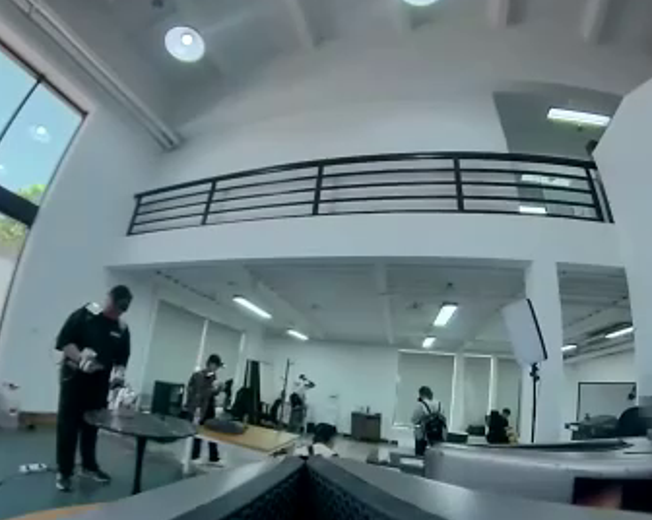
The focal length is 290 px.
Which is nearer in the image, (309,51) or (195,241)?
(195,241)

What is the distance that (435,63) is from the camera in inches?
115.56

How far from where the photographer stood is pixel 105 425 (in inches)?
41.90

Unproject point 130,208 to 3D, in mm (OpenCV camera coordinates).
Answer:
(-2447, -736, 3318)

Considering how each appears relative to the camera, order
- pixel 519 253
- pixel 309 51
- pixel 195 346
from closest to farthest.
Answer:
pixel 519 253 → pixel 309 51 → pixel 195 346

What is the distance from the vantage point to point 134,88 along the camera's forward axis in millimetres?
3117

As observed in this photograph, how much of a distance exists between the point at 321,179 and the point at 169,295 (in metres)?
2.761

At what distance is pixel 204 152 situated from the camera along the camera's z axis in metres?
3.468

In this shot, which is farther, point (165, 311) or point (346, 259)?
point (165, 311)

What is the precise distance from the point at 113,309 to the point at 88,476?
1.301m

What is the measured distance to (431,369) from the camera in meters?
4.480

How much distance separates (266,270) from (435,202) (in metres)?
1.831

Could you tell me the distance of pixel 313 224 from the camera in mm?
2429

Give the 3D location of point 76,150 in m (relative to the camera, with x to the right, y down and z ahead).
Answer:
(-2.740, -1.365, 2.646)

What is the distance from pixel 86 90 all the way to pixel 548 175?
4836 mm

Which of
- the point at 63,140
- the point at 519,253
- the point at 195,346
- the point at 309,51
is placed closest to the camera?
the point at 519,253

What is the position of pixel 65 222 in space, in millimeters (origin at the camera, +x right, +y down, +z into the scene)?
(-2766, -528, 2514)

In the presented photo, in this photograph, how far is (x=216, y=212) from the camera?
2925mm

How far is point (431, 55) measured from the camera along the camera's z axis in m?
2.970

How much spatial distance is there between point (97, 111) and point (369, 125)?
10.345 feet

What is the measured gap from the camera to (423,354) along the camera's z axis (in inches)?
181.22

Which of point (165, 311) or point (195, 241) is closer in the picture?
point (195, 241)

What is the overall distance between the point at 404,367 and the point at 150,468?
3934 mm
